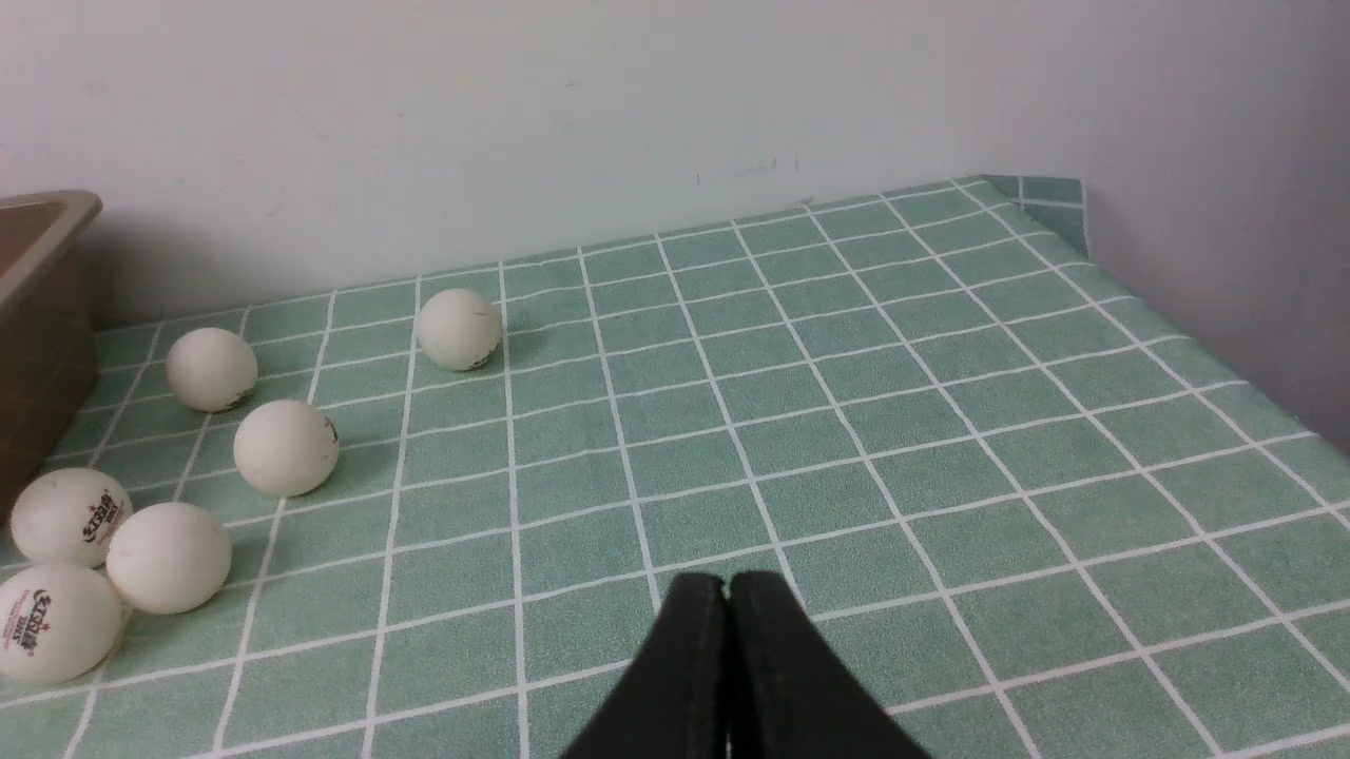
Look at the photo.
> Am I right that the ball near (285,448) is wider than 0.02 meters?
Yep.
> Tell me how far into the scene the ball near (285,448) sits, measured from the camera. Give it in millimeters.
Around 390 millimeters.
